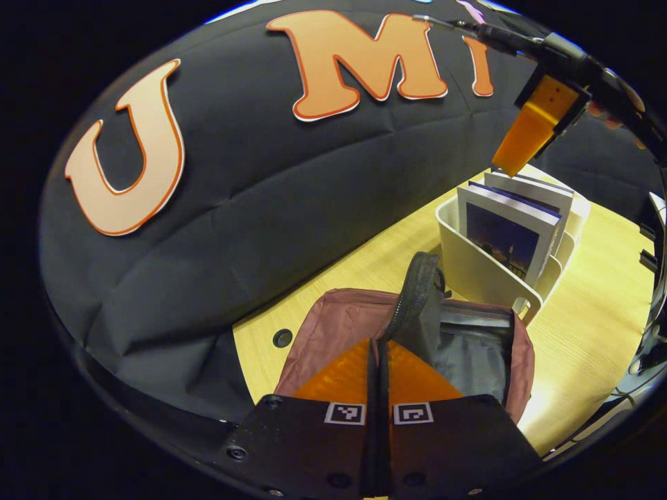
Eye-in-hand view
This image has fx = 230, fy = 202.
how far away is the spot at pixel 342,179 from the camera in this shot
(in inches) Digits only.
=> 16.1
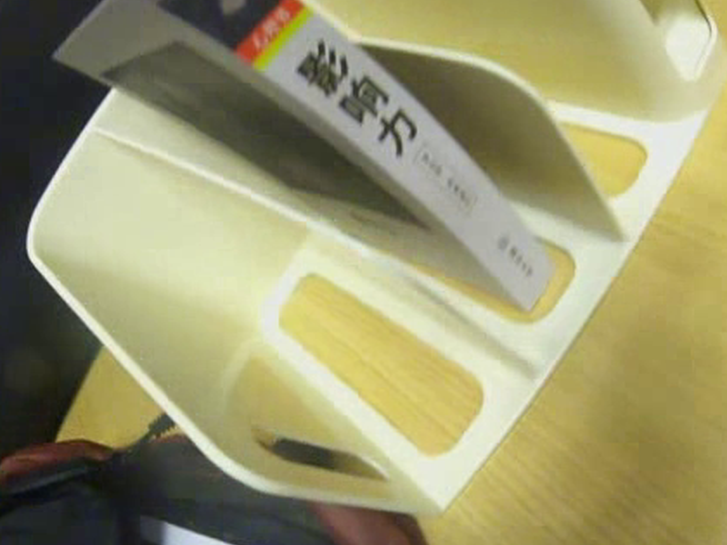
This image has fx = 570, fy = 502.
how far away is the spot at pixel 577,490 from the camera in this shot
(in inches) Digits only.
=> 8.6
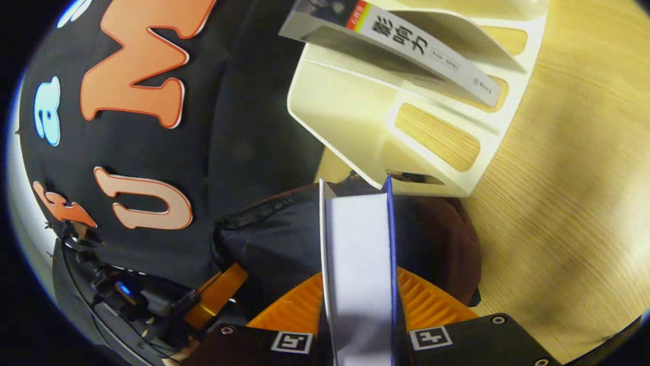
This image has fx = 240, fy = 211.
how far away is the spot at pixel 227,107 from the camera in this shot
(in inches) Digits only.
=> 18.2
